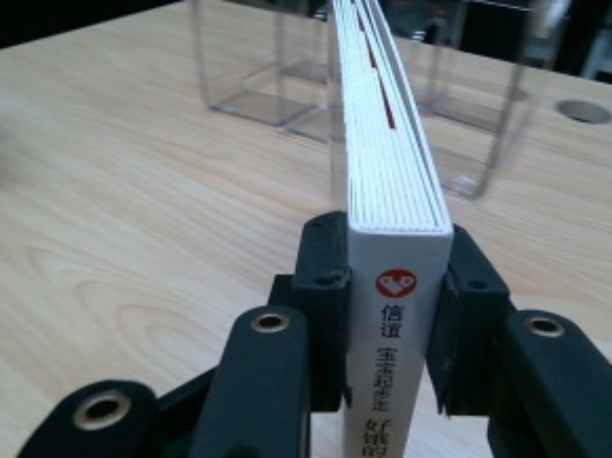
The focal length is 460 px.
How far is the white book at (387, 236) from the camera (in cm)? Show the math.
Actual span ≈ 1.6 cm
Opposite edges: (350, 238), (451, 235)
Apparent span = √((451 − 350)² + (238 − 235)²) = 101 px
Depth = focal length × actual span ÷ apparent span = 460 × 1.6 ÷ 101 = 7.3 cm
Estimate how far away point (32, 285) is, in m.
0.228
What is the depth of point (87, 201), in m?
0.283
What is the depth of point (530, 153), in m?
0.350
